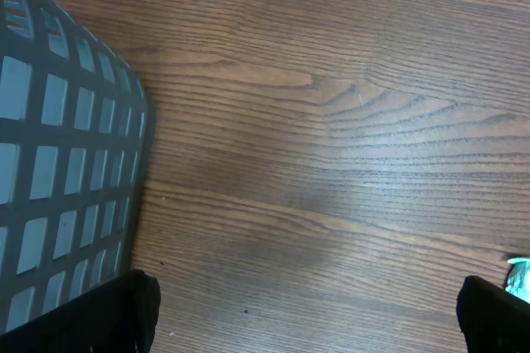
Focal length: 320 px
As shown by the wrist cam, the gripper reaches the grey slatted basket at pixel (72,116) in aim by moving up.
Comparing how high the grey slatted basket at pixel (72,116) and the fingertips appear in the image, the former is higher.
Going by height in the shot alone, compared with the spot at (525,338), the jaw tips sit higher.
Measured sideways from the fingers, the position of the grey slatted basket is 12.1 cm to the left.
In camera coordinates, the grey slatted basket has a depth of 16.6 cm.
